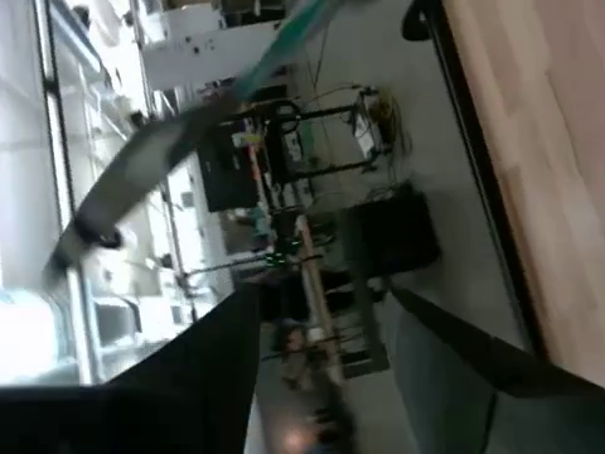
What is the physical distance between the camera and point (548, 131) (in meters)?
0.412

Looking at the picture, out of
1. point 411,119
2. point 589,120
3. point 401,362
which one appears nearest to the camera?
point 401,362

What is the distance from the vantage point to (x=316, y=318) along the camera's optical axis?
11.391 feet

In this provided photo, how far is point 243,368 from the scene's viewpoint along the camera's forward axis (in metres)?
0.080

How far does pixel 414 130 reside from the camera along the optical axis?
3178 millimetres

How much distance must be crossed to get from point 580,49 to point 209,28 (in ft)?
16.377

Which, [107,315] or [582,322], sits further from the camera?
[107,315]

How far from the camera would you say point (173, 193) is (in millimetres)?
4235

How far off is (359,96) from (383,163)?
672 mm

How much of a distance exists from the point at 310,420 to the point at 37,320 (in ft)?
8.543

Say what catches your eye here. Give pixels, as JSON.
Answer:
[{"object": "knife", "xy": [149, 157]}]

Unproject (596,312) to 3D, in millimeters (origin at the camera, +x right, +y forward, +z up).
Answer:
(283, 401, -82)

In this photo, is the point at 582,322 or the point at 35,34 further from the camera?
the point at 35,34

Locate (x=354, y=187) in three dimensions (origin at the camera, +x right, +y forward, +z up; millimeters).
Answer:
(539, 4300, 414)

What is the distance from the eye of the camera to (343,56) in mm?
4464

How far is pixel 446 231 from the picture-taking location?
9.769 ft

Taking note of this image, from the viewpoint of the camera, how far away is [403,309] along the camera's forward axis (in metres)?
0.090

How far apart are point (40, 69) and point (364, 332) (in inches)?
134.13
